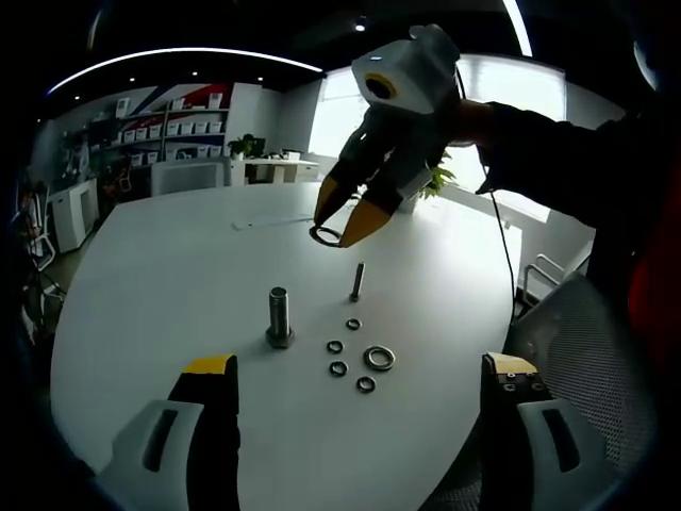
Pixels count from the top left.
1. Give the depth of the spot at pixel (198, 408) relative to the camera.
About 137 mm from the camera.
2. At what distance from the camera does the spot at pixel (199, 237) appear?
I'd say 431 mm.
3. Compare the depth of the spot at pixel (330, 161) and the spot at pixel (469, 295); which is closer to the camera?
The spot at pixel (469, 295), by the look of it.
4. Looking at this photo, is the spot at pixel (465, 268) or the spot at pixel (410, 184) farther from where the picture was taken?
It's the spot at pixel (465, 268).
